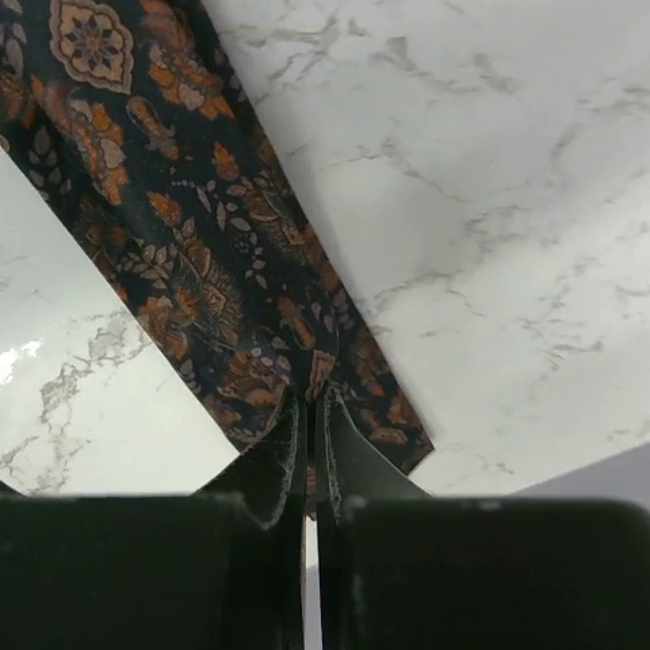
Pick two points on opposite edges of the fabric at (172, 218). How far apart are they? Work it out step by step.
True size ≈ 6.6 cm
Endpoints: (103, 273), (269, 142)
Size in pixels = √((269 − 103)² + (273 − 142)²) = 211 px
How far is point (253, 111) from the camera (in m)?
0.144
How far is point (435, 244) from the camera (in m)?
0.179
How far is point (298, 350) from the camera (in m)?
0.175
